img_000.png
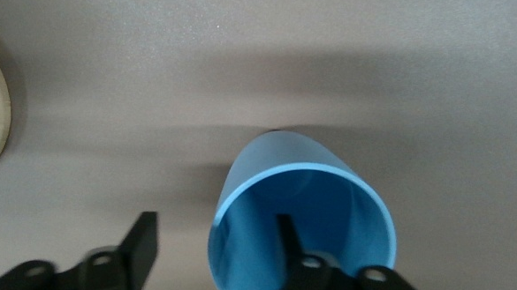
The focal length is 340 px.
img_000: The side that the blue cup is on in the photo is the right.
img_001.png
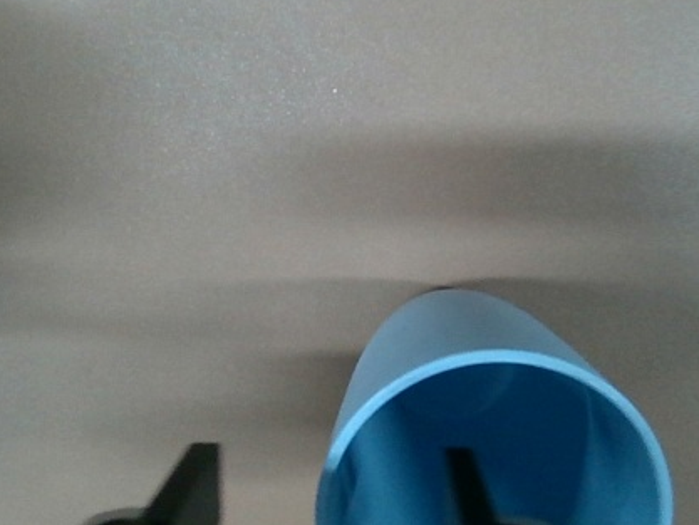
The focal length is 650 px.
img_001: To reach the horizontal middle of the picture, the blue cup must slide left.
